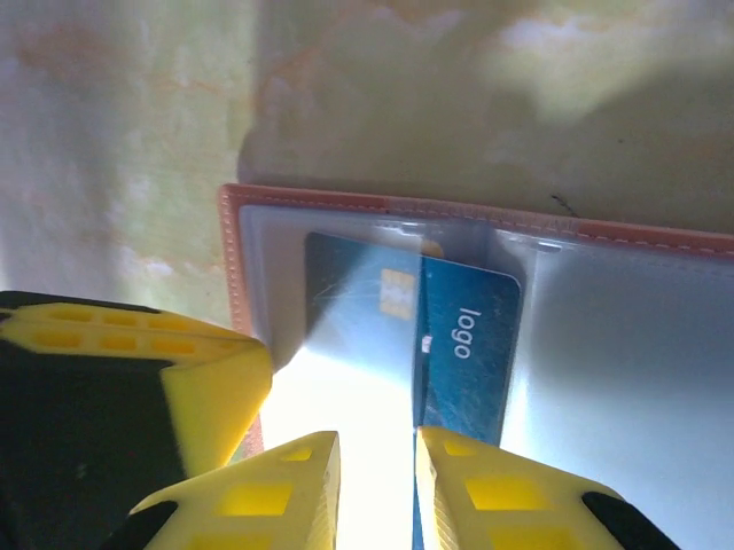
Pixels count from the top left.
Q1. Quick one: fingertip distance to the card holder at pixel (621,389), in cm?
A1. About 4.8 cm.

